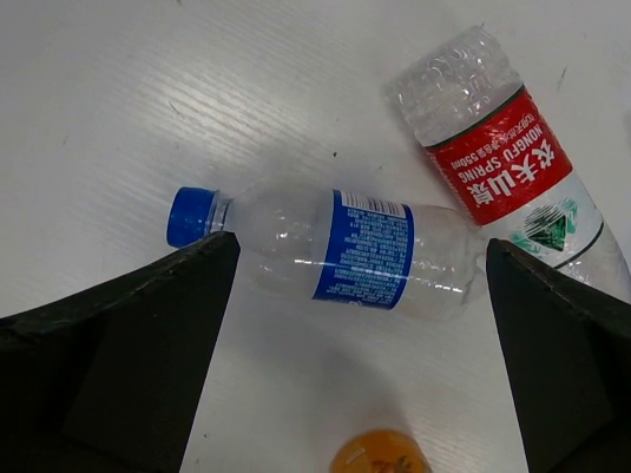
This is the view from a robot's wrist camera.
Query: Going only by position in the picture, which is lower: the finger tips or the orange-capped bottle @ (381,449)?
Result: the orange-capped bottle @ (381,449)
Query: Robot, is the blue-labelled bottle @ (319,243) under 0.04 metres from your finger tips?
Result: no
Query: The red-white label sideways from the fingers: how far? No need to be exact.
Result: 0.06 metres right
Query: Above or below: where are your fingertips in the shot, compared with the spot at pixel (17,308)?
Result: above
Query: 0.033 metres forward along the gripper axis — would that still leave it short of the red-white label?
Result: yes
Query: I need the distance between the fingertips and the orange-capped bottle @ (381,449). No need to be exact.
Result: 0.17 metres
